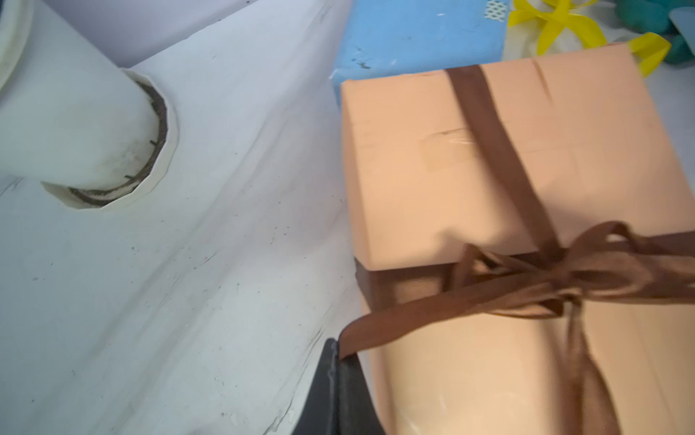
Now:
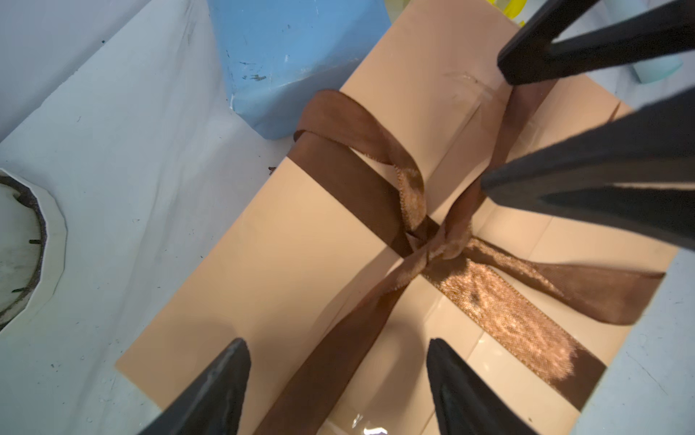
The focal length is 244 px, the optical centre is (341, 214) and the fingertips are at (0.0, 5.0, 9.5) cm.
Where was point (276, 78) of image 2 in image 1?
[377, 72]
